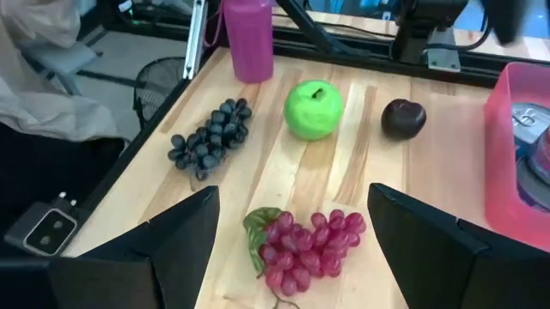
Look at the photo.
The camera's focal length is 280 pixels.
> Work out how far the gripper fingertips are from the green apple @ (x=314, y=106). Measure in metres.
About 0.265 m.
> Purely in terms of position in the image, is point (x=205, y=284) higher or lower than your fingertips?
Lower.
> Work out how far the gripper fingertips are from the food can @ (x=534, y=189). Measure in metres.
About 0.352 m.
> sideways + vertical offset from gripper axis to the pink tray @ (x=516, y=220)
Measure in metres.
0.242 m to the right, then 0.112 m down.
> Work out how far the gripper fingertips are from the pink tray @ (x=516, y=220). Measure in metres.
About 0.305 m.
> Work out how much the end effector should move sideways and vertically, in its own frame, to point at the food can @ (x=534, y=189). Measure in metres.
0.285 m to the right, then 0.094 m down.
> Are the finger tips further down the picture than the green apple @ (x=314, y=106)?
Yes.
